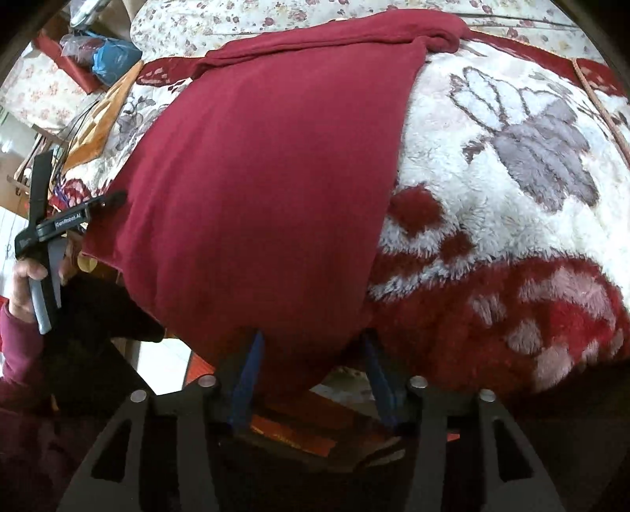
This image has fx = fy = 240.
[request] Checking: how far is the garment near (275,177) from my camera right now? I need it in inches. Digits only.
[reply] 5.4
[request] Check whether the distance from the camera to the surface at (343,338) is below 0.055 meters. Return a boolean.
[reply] false
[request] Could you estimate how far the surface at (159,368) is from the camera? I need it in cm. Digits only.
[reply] 76.9
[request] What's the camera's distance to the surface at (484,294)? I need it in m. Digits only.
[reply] 0.092
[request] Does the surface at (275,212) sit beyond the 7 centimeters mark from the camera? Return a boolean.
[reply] true
